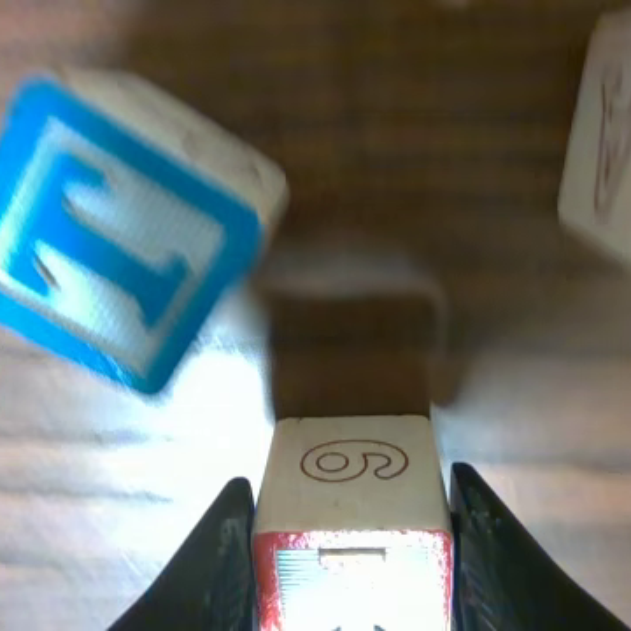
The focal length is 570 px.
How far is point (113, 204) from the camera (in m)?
0.064
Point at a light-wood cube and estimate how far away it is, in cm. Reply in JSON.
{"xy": [351, 533], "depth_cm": 8.0}
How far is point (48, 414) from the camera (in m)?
0.110
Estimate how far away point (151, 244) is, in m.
0.066
